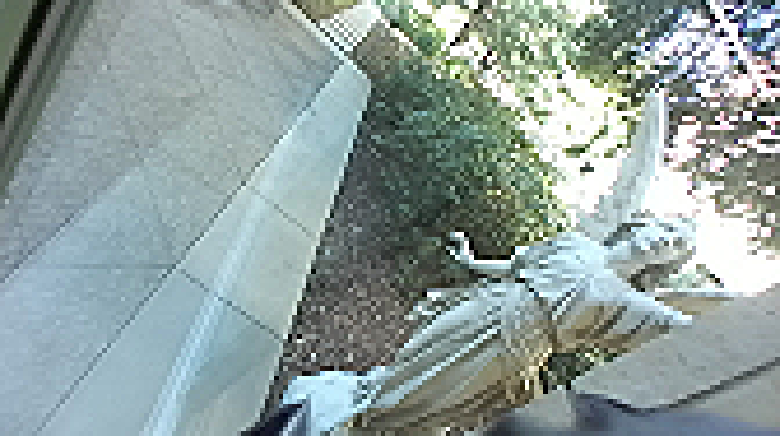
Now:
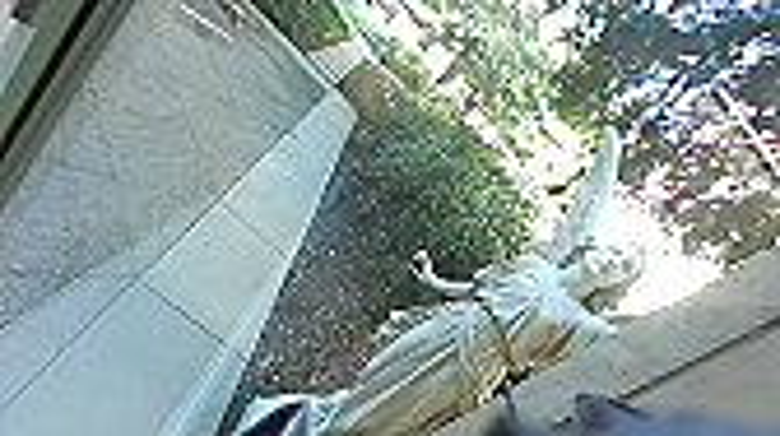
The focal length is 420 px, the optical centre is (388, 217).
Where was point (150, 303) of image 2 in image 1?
[186, 287]
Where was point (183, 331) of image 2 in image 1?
[219, 313]
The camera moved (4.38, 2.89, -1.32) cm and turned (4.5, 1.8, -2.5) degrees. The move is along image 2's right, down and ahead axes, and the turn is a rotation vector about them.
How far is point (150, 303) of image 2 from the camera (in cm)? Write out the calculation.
Match in image 1: (186, 287)
Lens distortion: small
With the camera's turn undone = (186, 287) rotated by (-4.5, -1.8, 2.5) degrees = (162, 313)
Parallax in x = 162 - 150 = 12 px
Pixels from centre = 162 - 388 = -226 px
Depth = (focal length * move right - pixels from centre * move ahead) / parallax = (420 * 4.38 - (-226) * (-1.32)) / 12 = (1839.6 - 298.32) / 12 = 1541.28 / 12 = 128.4 cm
